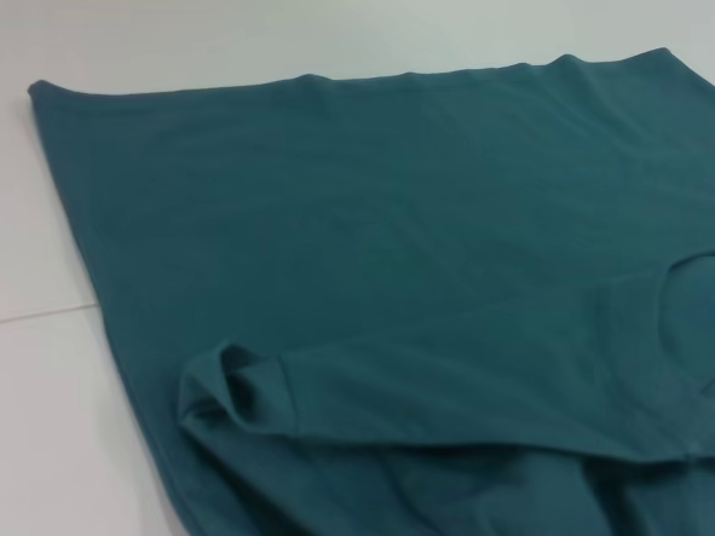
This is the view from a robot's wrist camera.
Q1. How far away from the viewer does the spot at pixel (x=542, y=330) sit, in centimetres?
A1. 34.5cm.

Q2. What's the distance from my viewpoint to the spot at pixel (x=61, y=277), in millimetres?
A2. 334mm.

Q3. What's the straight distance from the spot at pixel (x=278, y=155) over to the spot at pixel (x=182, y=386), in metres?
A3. 0.194m.

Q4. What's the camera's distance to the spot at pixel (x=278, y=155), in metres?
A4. 0.443m.

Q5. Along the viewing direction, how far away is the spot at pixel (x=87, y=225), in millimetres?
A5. 363mm.

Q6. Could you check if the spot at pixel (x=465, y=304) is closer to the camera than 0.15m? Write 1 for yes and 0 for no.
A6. 0

